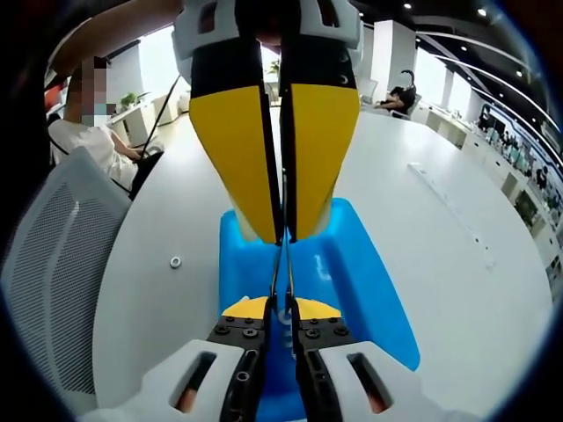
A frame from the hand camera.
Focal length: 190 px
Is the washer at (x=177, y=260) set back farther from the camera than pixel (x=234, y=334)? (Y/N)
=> Y
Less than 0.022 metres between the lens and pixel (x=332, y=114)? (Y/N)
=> N
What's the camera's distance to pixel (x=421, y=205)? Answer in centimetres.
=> 25.3
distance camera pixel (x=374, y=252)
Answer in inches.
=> 5.2
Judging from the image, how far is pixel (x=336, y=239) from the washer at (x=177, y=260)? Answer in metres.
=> 0.179
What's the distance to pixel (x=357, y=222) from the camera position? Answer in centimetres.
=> 15.6
